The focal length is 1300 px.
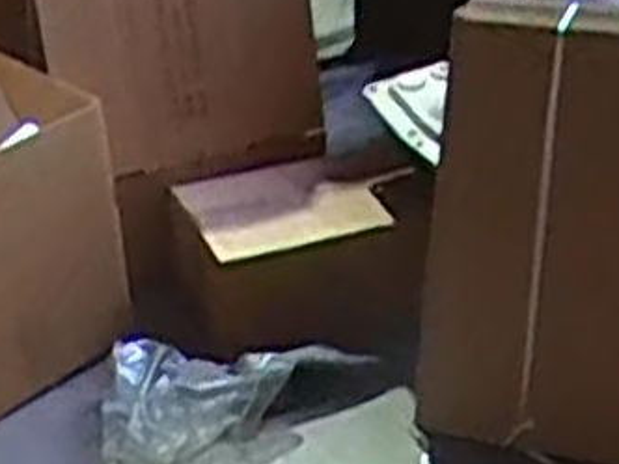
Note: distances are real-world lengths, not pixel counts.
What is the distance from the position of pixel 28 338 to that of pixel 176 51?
43.2 centimetres

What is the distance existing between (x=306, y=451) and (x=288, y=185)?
1.138 ft

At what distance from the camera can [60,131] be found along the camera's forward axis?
4.864ft

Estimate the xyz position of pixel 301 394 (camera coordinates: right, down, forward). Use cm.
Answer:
(-0.9, 17.3, 138.2)

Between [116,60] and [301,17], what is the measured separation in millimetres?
265

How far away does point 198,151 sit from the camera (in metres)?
1.64

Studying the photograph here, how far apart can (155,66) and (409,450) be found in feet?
2.03

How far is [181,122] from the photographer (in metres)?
1.64

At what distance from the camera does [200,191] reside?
1.51 m

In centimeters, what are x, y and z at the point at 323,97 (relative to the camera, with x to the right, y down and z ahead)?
(1.7, -17.2, 168.4)

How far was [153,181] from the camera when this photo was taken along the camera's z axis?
61.25 inches

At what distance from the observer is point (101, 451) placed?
1384 mm

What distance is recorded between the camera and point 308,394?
138.1 cm

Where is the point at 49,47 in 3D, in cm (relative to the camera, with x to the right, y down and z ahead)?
(-32.5, -23.0, 162.1)

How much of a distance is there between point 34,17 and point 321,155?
1.299 feet

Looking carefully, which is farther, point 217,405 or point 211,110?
point 211,110

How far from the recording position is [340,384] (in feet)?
4.52

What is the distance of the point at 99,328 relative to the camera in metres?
1.53

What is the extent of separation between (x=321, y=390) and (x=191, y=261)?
0.29 meters
